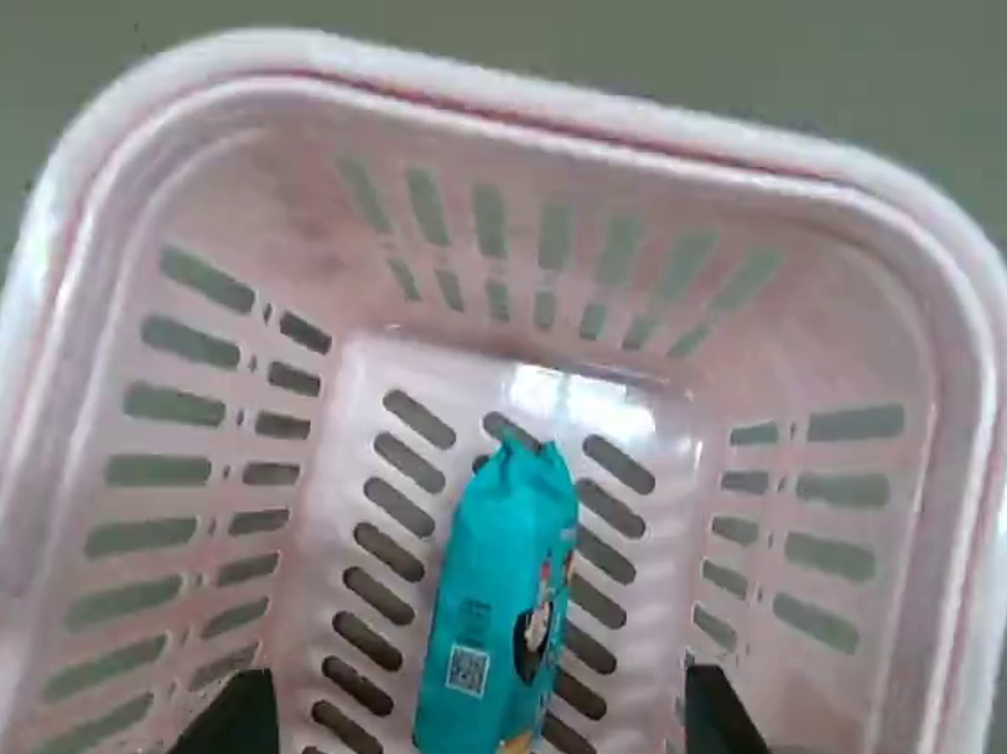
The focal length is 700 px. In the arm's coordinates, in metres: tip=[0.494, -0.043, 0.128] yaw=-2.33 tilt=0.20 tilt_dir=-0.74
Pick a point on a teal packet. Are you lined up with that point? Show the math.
Teal packet: pixel (505, 586)
Going straight down, the gripper lands at: (500, 614)
Gap right in the image: about 0.001 m
Gap up in the image: about 0.009 m
Image right, in the arm's axes = (cos(yaw), sin(yaw)) = (cos(-2.33), sin(-2.33)) = (-0.688, -0.725)
Image up, in the arm's axes = (-sin(yaw), cos(yaw)) = (0.725, -0.688)
Move = gap right * image right + gap up * image up = 0.001 * (-0.688, -0.725) + 0.009 * (0.725, -0.688) = (0.006, -0.007) m
New position = tip + move = (0.494, -0.043) + (0.006, -0.007) = (0.500, -0.050) m
Distance to move = sqrt(0.006^2 + (-0.007)^2) = 0.009 m
Lined up (within 0.02 m)? 0.009 < 0.02, so yes
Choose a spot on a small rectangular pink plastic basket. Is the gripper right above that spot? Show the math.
Small rectangular pink plastic basket: pixel (316, 263)
Going straight down, the gripper lands at: (500, 614)
Gap right in the image: about -0.057 m
Gap up in the image: about 0.110 m
Image right, in the arm's axes = (cos(yaw), sin(yaw)) = (cos(-2.33), sin(-2.33)) = (-0.688, -0.725)
Image up, in the arm's axes = (-sin(yaw), cos(yaw)) = (0.725, -0.688)
Move = gap right * image right + gap up * image up = -0.057 * (-0.688, -0.725) + 0.110 * (0.725, -0.688) = (0.119, -0.034) m
New position = tip + move = (0.494, -0.043) + (0.119, -0.034) = (0.613, -0.077) m
Distance to move = sqrt(0.119^2 + (-0.034)^2) = 0.124 m
Lined up (within 0.02 m)? 0.124 >= 0.02, so no
